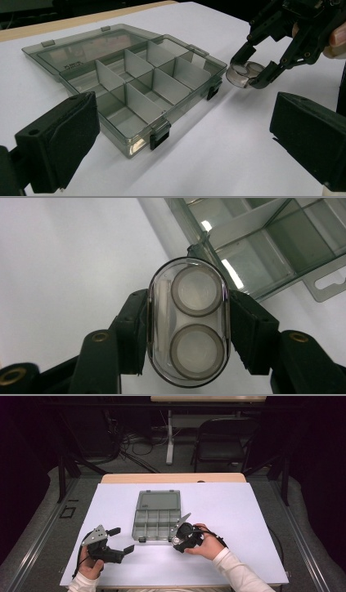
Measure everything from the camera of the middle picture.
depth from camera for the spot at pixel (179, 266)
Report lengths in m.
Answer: about 0.089 metres
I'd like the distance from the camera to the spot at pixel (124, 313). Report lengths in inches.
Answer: about 2.9 inches
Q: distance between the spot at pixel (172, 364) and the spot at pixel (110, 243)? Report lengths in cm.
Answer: about 12.1 centimetres
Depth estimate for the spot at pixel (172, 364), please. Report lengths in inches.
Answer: about 3.1 inches
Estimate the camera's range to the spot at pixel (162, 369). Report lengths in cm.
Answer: about 8.3 centimetres
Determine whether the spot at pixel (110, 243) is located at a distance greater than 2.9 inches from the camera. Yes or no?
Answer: yes
